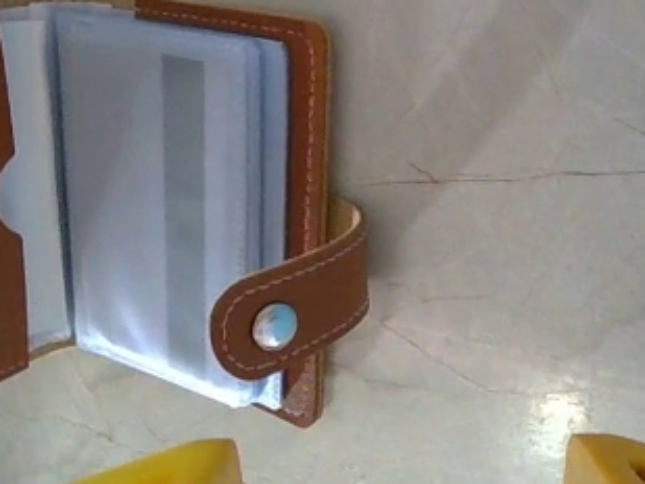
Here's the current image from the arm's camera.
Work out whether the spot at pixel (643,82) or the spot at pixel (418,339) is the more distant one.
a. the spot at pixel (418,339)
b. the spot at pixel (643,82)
a
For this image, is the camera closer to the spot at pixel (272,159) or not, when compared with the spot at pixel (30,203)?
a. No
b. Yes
b
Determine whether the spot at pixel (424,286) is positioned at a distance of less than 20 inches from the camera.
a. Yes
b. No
a
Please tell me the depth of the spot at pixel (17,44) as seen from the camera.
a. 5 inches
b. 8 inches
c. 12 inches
b
